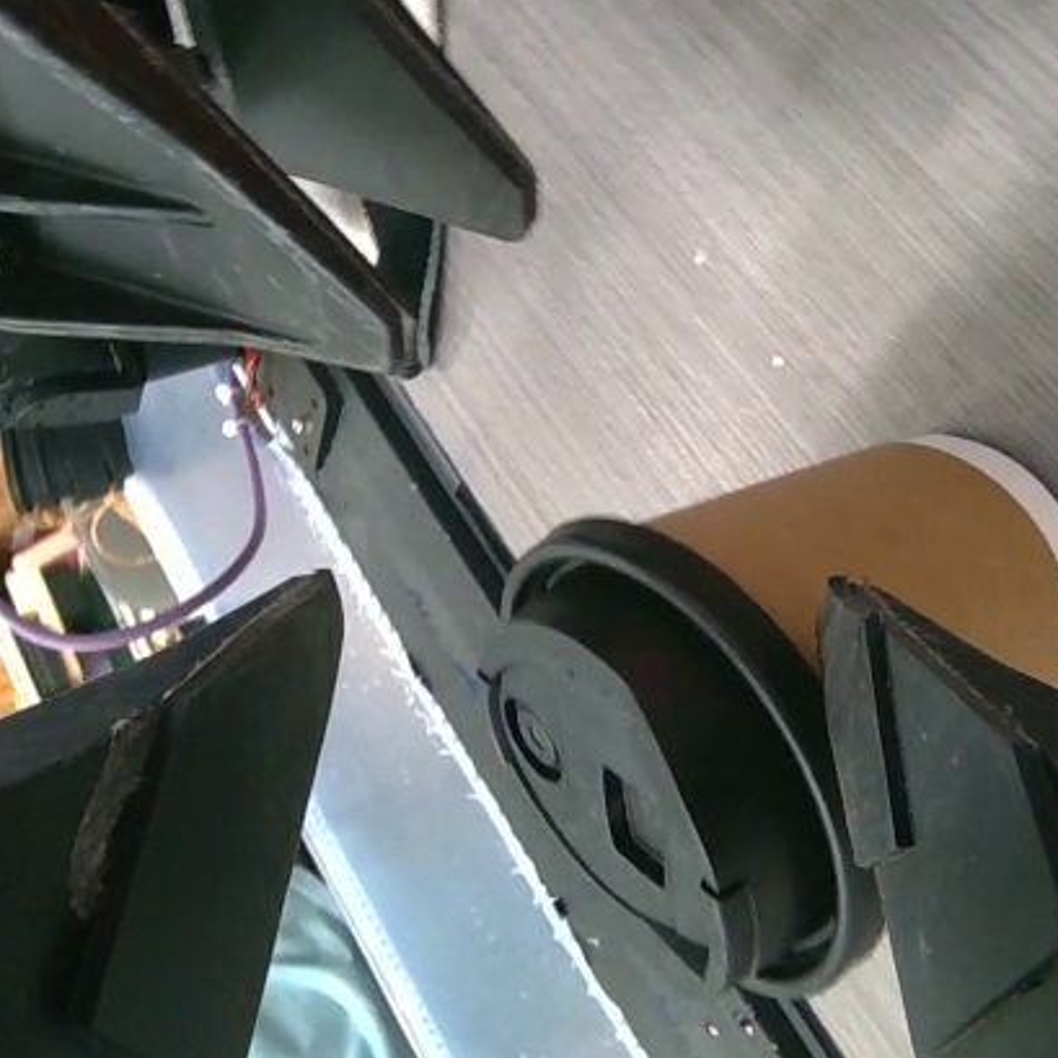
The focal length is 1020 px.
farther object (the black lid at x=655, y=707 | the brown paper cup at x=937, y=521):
brown paper cup
